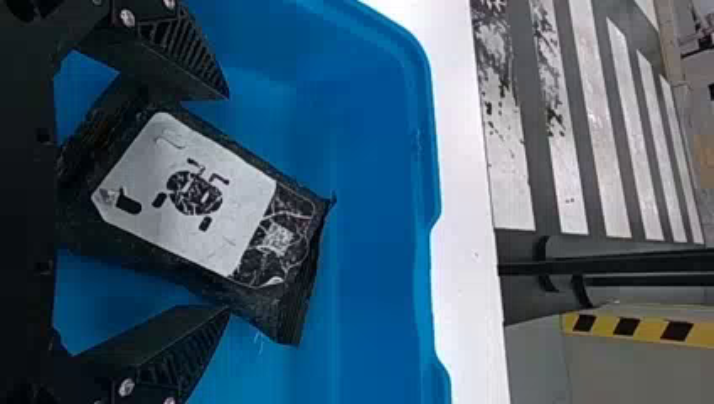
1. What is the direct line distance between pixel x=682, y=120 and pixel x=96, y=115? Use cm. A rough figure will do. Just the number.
699
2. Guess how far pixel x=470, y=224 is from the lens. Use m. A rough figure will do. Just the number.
0.36
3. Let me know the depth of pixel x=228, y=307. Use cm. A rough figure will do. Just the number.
18
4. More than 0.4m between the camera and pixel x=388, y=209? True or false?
False.
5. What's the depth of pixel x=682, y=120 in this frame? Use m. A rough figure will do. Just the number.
5.20
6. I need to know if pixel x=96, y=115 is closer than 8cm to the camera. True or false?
False.
